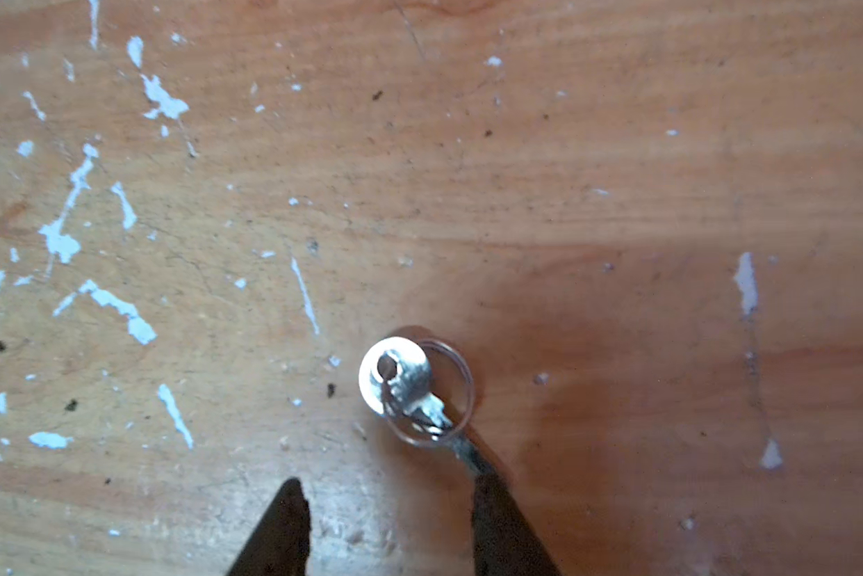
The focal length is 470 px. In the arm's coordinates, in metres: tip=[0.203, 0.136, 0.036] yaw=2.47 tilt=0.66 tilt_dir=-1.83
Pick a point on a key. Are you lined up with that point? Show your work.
Key: at (401, 382)
Spot straight below the gripper: (413, 460)
Offset right in the image ≈ -0.003 m
Offset up in the image ≈ 0.018 m
Image right, in the arm's axes = (cos(yaw), sin(yaw)) = (cos(2.47), sin(2.47)) = (-0.783, 0.622)
Image up, in the arm's axes = (-sin(yaw), cos(yaw)) = (-0.622, -0.783)
Move = offset right × image right + offset up × image up = -0.003 × (-0.783, 0.622) + 0.018 × (-0.622, -0.783) = (-0.009, -0.016) m
Goal = tip + move = (0.203, 0.136) + (-0.009, -0.016) = (0.194, 0.120) m
Distance to move = √((-0.009)² + (-0.016)²) = 0.018 m
Lined up (within 0.02 m)? 0.018 < 0.02, so yes
